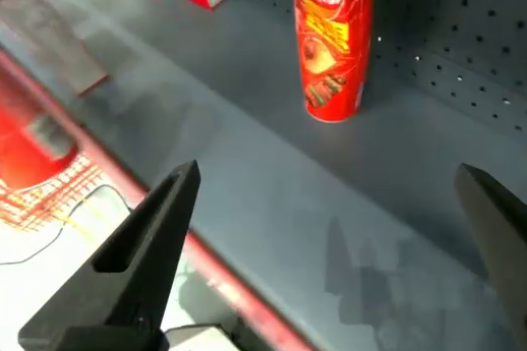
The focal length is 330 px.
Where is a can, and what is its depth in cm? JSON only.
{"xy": [333, 20], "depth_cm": 26.2}
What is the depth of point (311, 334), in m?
0.294
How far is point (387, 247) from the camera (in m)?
0.325
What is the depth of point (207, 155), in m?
0.383
